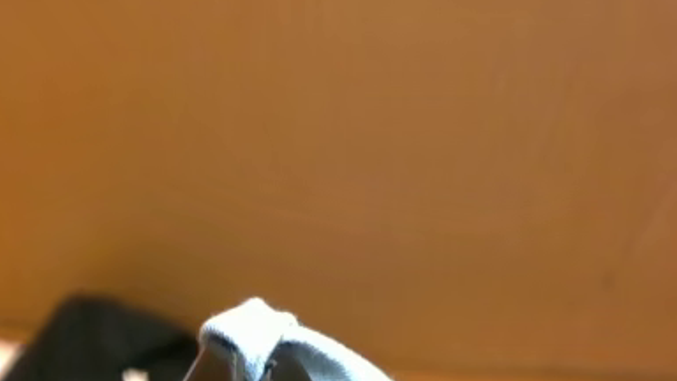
Input: Distance from camera: which is greater, the point at (478, 288) or the point at (346, 191)?
Output: The point at (478, 288) lies farther out.
Input: I'd like the distance from the camera to the brown wall at (305, 66).
Output: It's about 51.7 cm away.
Input: How far do you reckon the point at (270, 129) is from the brown wall at (305, 66)?
Output: 8.0 cm or so.
Input: The point at (623, 4): less than 90 cm from camera?
Output: Yes.
Input: How far does the point at (471, 22) lie from the point of view of this shot?
Output: It's roughly 49.0 cm from the lens.
Input: Please tell me the depth of the point at (157, 353) as seen from the camera.
Output: 61.4 cm or so.
Input: How far away from the viewer does the point at (270, 129) sit?
Output: Looks like 56.4 cm.
